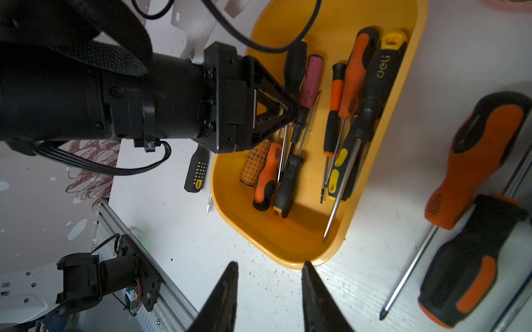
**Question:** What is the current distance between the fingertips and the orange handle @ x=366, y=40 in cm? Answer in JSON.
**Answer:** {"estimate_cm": 21.2}

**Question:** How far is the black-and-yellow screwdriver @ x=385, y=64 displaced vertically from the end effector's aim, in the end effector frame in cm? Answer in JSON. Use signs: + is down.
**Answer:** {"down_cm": -8.9}

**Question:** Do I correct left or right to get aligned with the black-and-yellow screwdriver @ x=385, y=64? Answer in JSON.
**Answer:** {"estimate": "right"}

